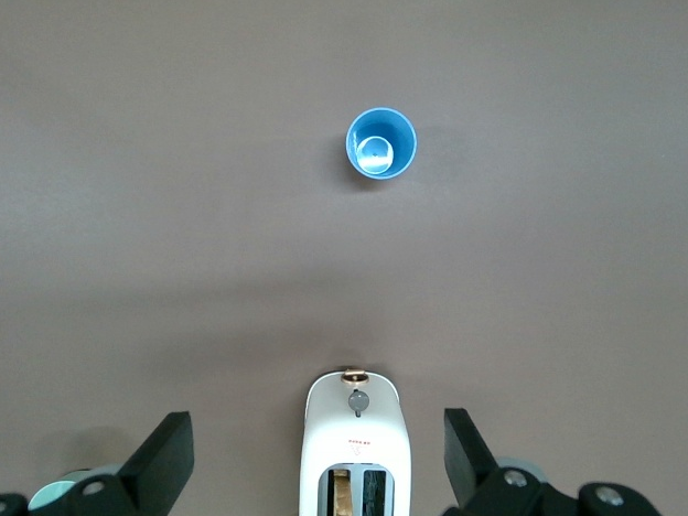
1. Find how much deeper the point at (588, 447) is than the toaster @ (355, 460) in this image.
About 17.1 centimeters further away.
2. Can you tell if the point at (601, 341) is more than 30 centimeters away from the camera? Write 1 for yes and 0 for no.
1
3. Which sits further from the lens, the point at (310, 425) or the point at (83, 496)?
I'd go with the point at (310, 425).
